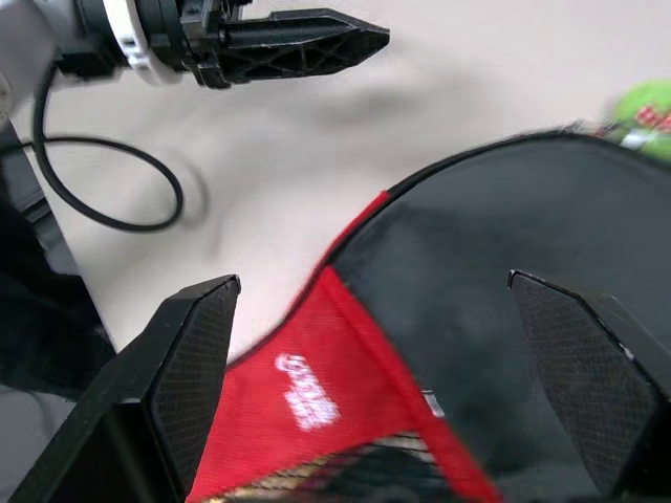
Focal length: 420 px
Prompt: How far off is point (x=548, y=155) from whoever took this picture? Measure in centimeters. Tell me briefly.
Response: Point (x=548, y=155) sits 21.5 centimetres from the camera.

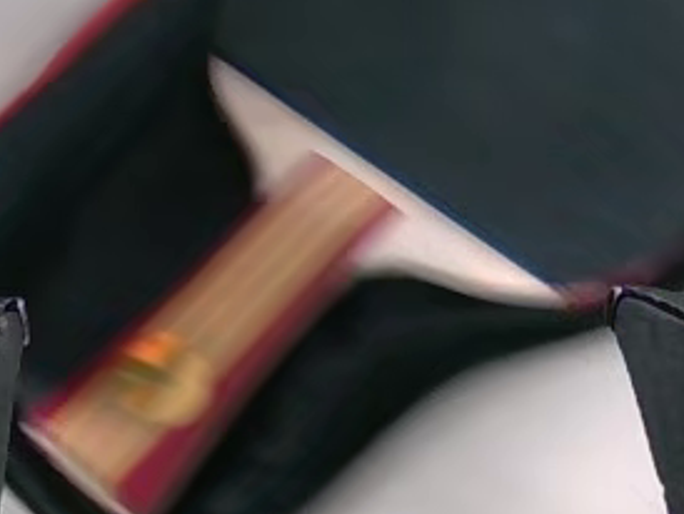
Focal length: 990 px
Prompt: How far off is point (x=290, y=447) from whoever took this picture? Measure in centimeters. Tell me briefly.
Response: Point (x=290, y=447) sits 21.8 centimetres from the camera.

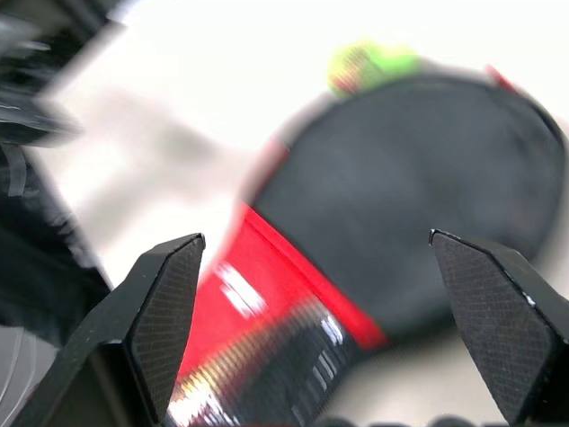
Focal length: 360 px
Prompt: How far off is point (x=498, y=279) from whoever took this picture? Measure in centimeters. Tell me briefly.
Response: Point (x=498, y=279) sits 7.4 centimetres from the camera.

